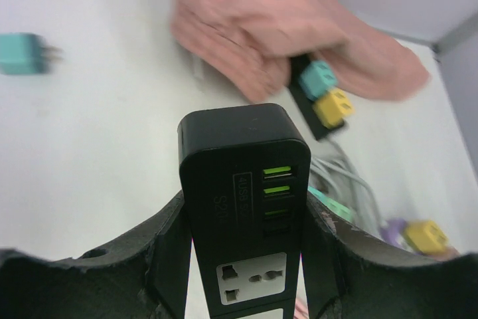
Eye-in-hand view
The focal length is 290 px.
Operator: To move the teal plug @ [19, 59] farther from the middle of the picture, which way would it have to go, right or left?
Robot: Left.
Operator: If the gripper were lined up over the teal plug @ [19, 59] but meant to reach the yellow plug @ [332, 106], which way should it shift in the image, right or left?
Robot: Right.
